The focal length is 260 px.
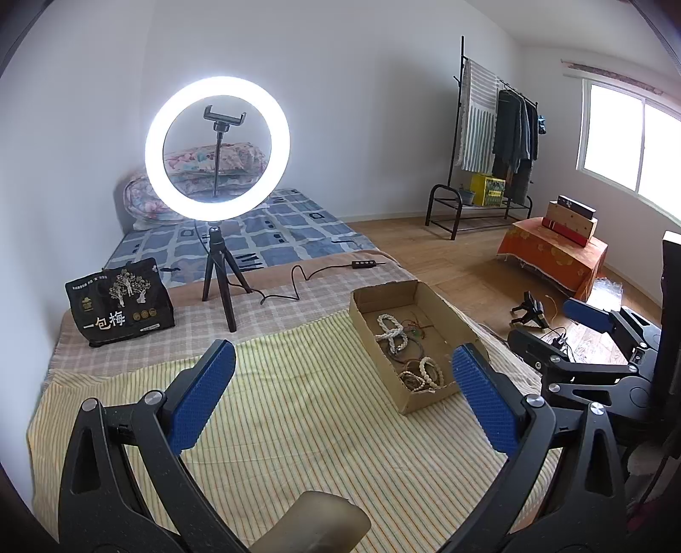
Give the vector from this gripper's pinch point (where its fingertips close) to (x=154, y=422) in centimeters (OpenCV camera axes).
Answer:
(-5.5, 1.1, -7.8)

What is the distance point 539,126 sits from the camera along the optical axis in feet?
6.066

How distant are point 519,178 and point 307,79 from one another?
2.035 meters

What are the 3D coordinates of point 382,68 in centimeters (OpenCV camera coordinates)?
(30.1, -147.6, 150.3)

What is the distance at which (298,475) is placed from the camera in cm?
24.8

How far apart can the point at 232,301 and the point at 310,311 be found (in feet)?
0.596

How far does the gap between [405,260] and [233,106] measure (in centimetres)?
131.3

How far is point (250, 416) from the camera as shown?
0.316 metres

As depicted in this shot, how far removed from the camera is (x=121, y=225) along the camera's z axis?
879mm

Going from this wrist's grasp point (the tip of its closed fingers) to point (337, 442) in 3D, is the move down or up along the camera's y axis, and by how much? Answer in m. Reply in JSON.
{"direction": "down", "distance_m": 0.199}

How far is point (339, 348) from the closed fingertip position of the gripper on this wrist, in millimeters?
343

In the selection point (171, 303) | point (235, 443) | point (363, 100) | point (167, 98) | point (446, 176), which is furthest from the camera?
point (446, 176)

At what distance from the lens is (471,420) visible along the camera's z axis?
0.316m

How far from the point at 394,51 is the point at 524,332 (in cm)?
215.6

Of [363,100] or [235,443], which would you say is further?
[363,100]

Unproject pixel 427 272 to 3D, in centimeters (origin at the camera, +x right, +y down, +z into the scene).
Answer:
(48.0, 2.2, 140.7)

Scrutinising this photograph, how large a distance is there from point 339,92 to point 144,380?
6.061 feet

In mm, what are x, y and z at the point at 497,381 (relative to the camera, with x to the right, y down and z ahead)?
(57, 42, 78)

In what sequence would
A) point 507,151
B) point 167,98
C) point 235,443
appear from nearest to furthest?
point 235,443, point 167,98, point 507,151

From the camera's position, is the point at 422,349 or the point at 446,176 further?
the point at 446,176

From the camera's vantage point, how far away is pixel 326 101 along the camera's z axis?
59.17 inches

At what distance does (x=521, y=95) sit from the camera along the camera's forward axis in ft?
5.545

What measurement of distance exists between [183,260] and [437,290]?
44.03 inches

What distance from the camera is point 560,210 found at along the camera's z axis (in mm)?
1349

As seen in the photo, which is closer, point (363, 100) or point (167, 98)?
point (167, 98)

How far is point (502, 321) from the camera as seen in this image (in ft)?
3.380

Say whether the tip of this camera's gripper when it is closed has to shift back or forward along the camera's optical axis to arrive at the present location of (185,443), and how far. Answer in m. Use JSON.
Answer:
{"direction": "back", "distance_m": 0.069}
